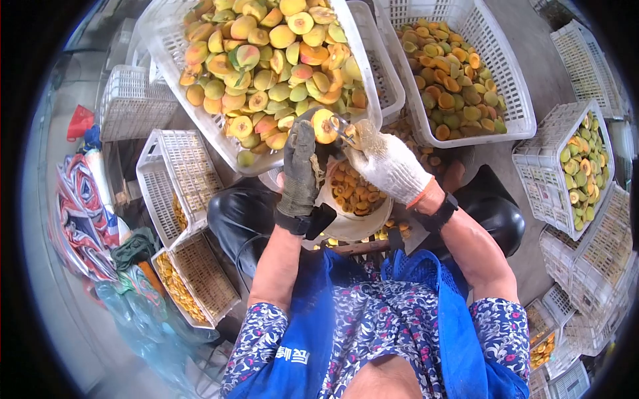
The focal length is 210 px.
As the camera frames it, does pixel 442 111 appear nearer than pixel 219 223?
No

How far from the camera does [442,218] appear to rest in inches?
9.84

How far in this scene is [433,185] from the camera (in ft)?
0.871

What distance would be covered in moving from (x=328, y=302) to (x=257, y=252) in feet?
0.686

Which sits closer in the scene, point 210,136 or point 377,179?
point 377,179

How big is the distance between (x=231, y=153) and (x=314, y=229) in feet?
0.870

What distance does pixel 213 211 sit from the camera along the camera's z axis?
1.232 feet

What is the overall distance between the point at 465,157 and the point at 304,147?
612 mm

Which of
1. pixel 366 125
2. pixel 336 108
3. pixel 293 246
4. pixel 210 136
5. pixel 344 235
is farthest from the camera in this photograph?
pixel 344 235

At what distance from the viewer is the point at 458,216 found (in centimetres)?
25.4

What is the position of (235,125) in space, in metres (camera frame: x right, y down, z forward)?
(-0.212, -0.174, 0.383)

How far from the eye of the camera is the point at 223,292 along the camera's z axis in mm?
969

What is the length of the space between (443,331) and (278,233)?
0.872ft

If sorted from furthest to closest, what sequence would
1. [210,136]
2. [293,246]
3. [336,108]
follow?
[336,108] > [210,136] > [293,246]

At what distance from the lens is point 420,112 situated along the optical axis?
1.294 ft

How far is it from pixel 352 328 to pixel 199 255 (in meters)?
1.025

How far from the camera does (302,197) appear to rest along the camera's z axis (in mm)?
297

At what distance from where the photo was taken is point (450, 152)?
0.617 metres

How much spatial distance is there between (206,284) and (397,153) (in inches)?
43.48

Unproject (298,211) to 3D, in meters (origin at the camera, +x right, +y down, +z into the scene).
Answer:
(-0.053, 0.009, 0.303)

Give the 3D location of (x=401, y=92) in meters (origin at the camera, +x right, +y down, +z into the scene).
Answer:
(0.144, -0.245, 0.375)

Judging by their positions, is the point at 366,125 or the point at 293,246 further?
the point at 293,246

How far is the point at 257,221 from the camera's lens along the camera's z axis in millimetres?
403
